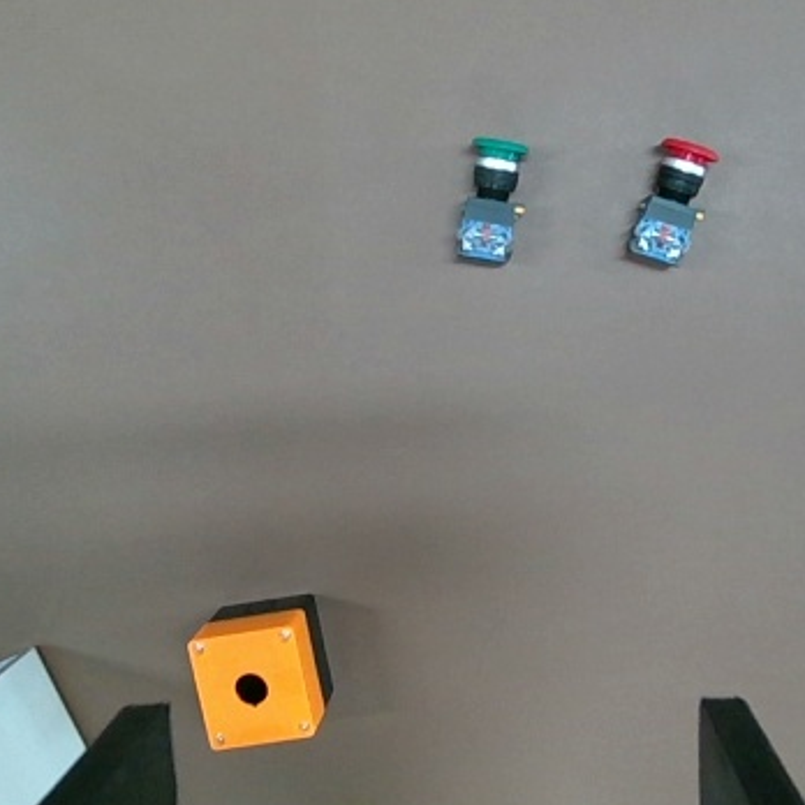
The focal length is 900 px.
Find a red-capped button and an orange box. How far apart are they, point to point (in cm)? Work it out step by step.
Red-capped button: pixel (683, 149), depth: about 56.7 cm
Orange box: pixel (262, 674), depth: about 58.1 cm
Difference in the image plane: about 43.3 cm
Depth difference = 58.1 - 56.7 = 1.4 cm
Straight-line distance = sqrt(difference in the image plane^2 + depth difference^2) = sqrt(43.3^2 + 1.4^2) = 43.3 cm
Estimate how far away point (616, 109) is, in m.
0.59
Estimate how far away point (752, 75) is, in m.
0.58
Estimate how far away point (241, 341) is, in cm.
61.8
